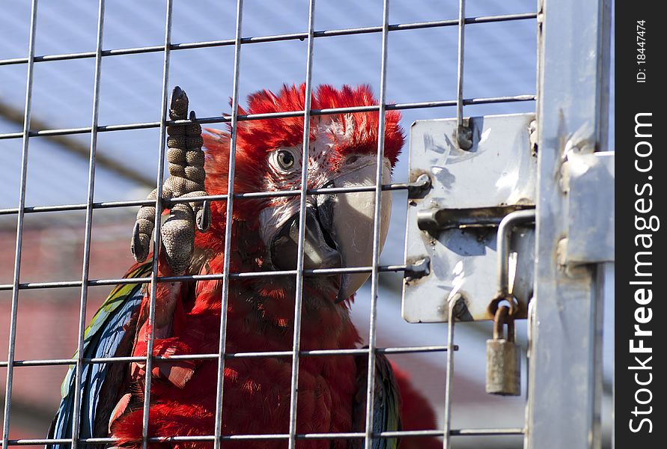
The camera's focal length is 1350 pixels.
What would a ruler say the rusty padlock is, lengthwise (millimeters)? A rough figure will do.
49mm
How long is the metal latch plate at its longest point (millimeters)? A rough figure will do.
119mm
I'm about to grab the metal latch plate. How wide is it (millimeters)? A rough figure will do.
72mm
